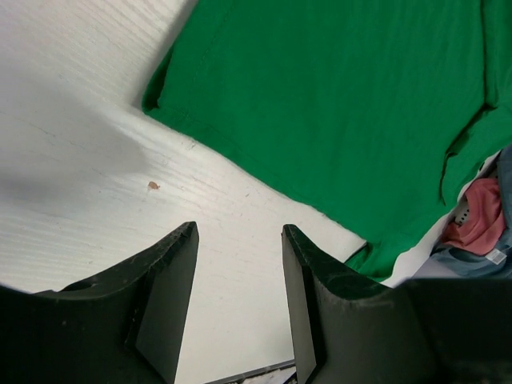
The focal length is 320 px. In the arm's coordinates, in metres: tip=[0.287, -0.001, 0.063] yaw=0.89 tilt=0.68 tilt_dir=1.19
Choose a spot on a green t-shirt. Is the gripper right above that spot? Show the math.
Green t-shirt: at (365, 107)
Going straight down, the gripper lands at: (189, 181)
Error right in the image ≈ 0.146 m
Error up in the image ≈ 0.007 m
Image right, in the arm's axes = (cos(yaw), sin(yaw)) = (cos(0.89), sin(0.89)) = (0.629, 0.777)
Image up, in the arm's axes = (-sin(yaw), cos(yaw)) = (-0.777, 0.629)
Move = error right × image right + error up × image up = 0.146 × (0.629, 0.777) + 0.007 × (-0.777, 0.629) = (0.086, 0.118) m
New position = tip + move = (0.287, -0.001) + (0.086, 0.118) = (0.373, 0.117) m
Length of the move = √(0.086² + 0.118²) = 0.146 m
Lined up (within 0.02 m)? 0.146 ≥ 0.02, so no
